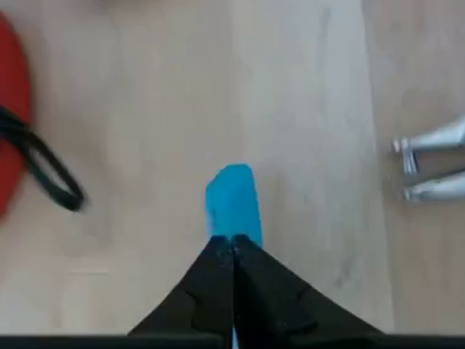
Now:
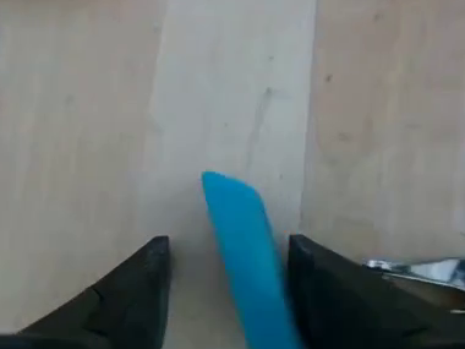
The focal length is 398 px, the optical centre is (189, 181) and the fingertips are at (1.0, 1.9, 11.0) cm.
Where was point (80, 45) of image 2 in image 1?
[177, 28]
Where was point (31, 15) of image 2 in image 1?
[139, 17]
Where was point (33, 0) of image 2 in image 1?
[138, 7]
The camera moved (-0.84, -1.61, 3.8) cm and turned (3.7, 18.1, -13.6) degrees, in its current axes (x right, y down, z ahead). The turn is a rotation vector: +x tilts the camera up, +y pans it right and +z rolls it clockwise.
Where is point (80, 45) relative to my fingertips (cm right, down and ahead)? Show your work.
Match in image 1: (177, 28)
Lens distortion: small
With the camera's turn undone = (177, 28) rotated by (-3.7, -18.1, 13.6) degrees = (84, 37)
Parallax in y = 37 − 45 = -8 px, too small to triangulate
Depth by eye ≈ 11.4 cm
Right of the camera = (x − centre x) × depth / focal length = (80 − 189) × 11.4 / 398 = -3.1 cm
Down from the camera = (y − centre y) × depth / focal length = (45 − 181) × 11.4 / 398 = -3.9 cm
From the fingertips = (right, down, depth) − fingertips = (-3.1, -3.9, 11.4) − (1.0, 1.9, 11.0) = (-4.1, -5.8, 0.4) cm
Between the fingers? no
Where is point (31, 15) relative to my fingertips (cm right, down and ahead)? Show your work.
Match in image 1: (139, 17)
Lens distortion: small, but the shift is too small to rely on once the turn is undone
Depth by eye ≈ 11.6 cm
Right of the camera = (x − centre x) × depth / focal length = (31 − 189) × 11.6 / 398 = -4.6 cm
Down from the camera = (y − centre y) × depth / focal length = (15 − 181) × 11.6 / 398 = -4.8 cm
From the fingertips = (right, down, depth) − fingertips = (-4.6, -4.8, 11.6) − (1.0, 1.9, 11.0) = (-5.6, -6.7, 0.6) cm
Between the fingers? no
